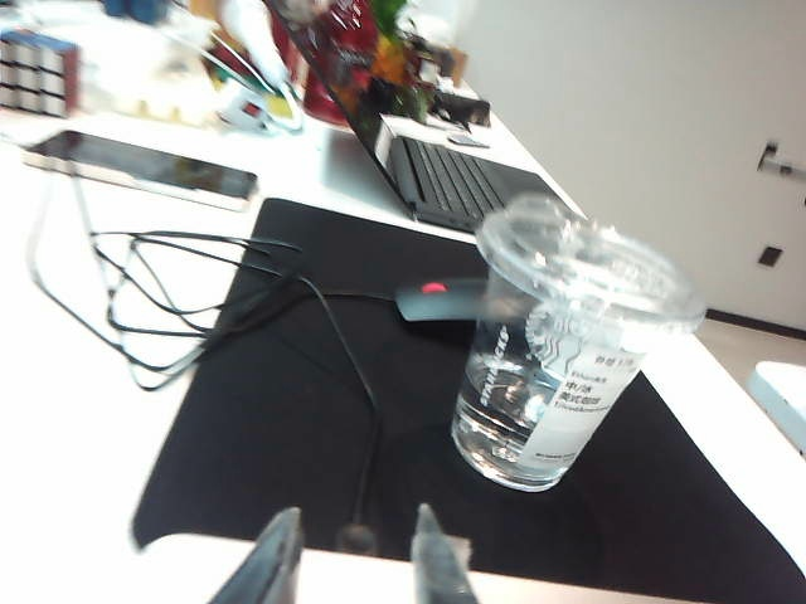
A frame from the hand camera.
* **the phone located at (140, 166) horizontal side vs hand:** left
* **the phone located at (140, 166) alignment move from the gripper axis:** left by 20.9 cm, down by 4.5 cm
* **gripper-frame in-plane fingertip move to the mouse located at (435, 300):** right by 2.0 cm, down by 9.6 cm
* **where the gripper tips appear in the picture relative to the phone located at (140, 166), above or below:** below
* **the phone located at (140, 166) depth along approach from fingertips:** 38.1 cm
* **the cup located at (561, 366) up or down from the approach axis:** down
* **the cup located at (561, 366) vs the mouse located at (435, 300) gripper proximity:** the cup
